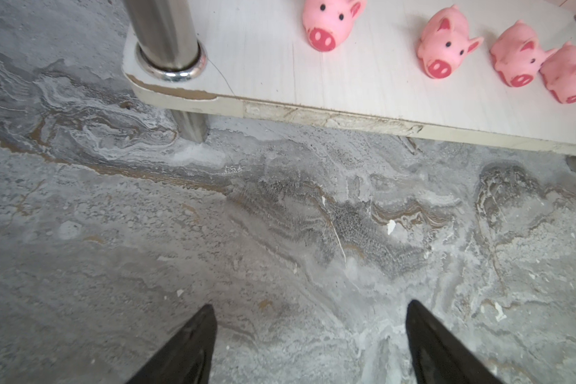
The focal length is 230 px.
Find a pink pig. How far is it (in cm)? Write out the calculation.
Location: (332, 6)
Endpoints: (305, 2), (358, 15)
Apparent size = √((358 - 305)² + (15 - 2)²) = 55 px
Actual size ≈ 3.1 cm
Distance = focal length × actual size / apparent size = 230 × 3.1 / 55 = 13.0 cm
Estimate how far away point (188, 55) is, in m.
0.11
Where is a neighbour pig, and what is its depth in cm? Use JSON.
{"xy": [569, 75], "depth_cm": 20.1}
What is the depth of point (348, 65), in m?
0.15
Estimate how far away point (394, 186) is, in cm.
21.0
